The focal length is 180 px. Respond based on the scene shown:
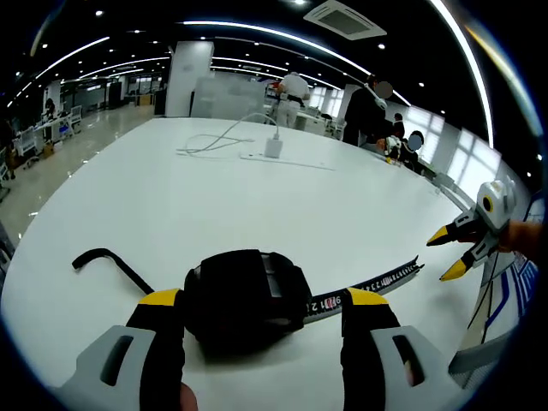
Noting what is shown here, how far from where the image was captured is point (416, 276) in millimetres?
219

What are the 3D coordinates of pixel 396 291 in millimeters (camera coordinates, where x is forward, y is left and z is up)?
(192, -183, -120)

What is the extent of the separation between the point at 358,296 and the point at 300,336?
86 mm

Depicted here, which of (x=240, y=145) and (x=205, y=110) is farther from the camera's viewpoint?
(x=205, y=110)

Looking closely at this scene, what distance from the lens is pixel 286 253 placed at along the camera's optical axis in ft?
0.737

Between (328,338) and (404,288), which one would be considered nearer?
(328,338)

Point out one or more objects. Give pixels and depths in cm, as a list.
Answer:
- black tape measure case (247,298): 8.1 cm

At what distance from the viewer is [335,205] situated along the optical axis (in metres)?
0.352

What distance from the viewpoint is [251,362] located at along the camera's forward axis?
11.0 cm

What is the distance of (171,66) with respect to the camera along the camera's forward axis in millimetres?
2835

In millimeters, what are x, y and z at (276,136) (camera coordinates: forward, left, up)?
(456, -20, 189)

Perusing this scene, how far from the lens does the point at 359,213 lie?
349 mm

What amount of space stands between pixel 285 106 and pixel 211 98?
188.5cm

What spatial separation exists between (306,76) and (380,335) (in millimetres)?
6971

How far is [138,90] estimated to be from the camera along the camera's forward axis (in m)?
3.487

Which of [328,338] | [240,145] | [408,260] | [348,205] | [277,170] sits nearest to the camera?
[328,338]

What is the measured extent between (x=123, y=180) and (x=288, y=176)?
0.365m

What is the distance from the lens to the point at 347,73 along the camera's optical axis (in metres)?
3.942
